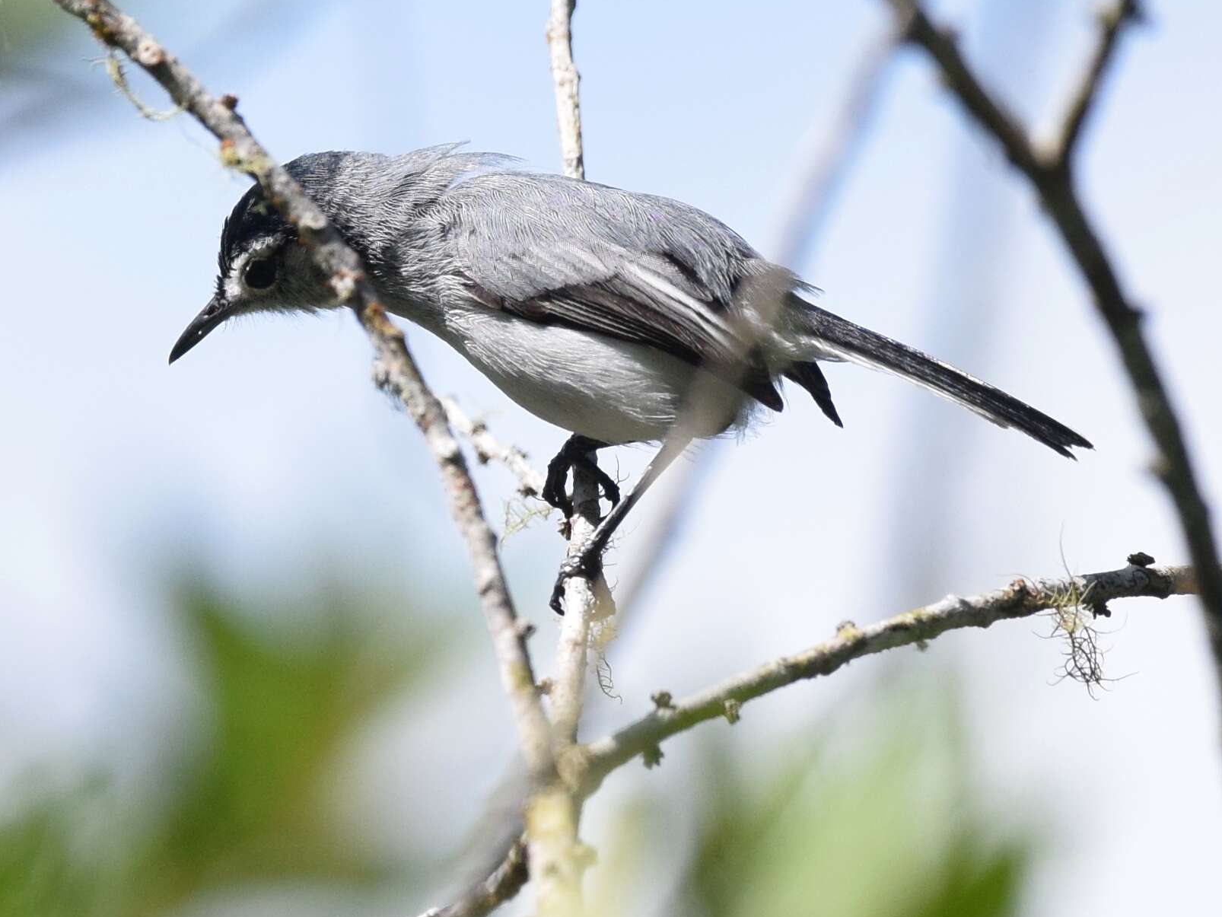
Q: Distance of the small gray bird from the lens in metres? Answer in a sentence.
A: From the lens, the small gray bird is about 0.296 metres away.
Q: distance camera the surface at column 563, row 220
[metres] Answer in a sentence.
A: From where the picture was taken, the surface at column 563, row 220 is about 0.301 metres away.
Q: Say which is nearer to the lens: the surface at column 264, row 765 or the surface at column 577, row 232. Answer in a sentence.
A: Of the surface at column 264, row 765 and the surface at column 577, row 232, the camera is closer to the surface at column 264, row 765.
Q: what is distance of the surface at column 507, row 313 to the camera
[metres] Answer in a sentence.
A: The distance between the lens and the surface at column 507, row 313 is 0.301 metres.
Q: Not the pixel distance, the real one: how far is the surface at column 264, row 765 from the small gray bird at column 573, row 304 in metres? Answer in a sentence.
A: The distance from the surface at column 264, row 765 to the small gray bird at column 573, row 304 is 0.135 metres.
